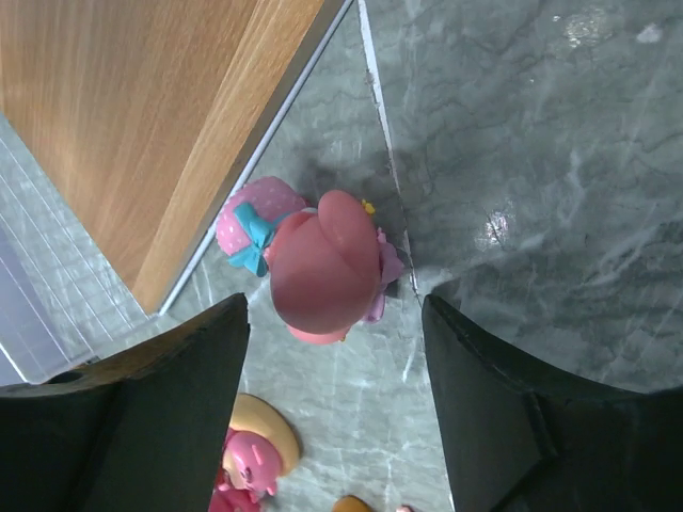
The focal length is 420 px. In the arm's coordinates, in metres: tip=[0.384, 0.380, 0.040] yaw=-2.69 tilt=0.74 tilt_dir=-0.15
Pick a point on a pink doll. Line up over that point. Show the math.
Pink doll: at (333, 264)
Spot straight below the gripper: (334, 305)
Gap right in the image ~ 0.008 m
Gap up in the image ~ 0.024 m
Image right, in the arm's axes = (cos(yaw), sin(yaw)) = (cos(-2.69), sin(-2.69)) = (-0.900, -0.436)
Image up, in the arm's axes = (-sin(yaw), cos(yaw)) = (0.436, -0.900)
Move = gap right * image right + gap up * image up = 0.008 * (-0.900, -0.436) + 0.024 * (0.436, -0.900) = (0.003, -0.025) m
New position = tip + move = (0.384, 0.380) + (0.003, -0.025) = (0.387, 0.355) m
Length of the move = sqrt(0.003**2 + (-0.025)**2) = 0.025 m
Lined up already (within 0.02 m)? 0.025 >= 0.02, so no
